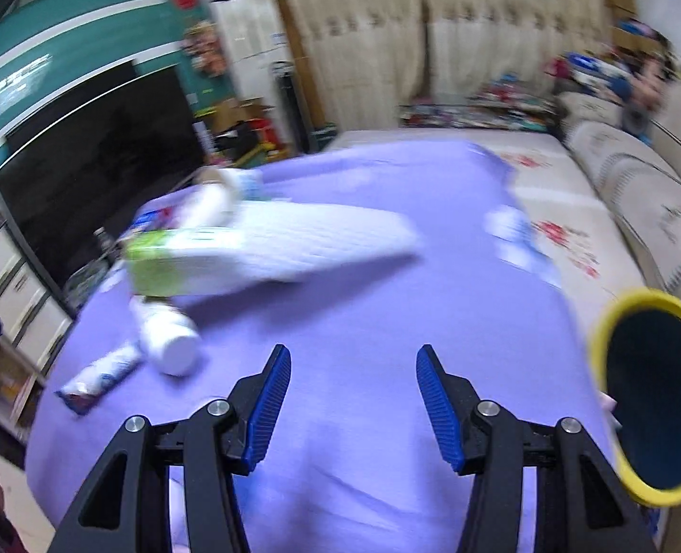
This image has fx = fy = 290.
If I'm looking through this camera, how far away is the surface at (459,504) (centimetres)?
10.5 centimetres
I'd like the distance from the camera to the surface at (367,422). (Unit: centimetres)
15.3 centimetres
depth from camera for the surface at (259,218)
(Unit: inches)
8.7 inches
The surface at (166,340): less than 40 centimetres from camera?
yes
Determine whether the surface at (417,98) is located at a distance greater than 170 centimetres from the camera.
yes
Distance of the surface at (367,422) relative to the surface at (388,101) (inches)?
107.8 inches
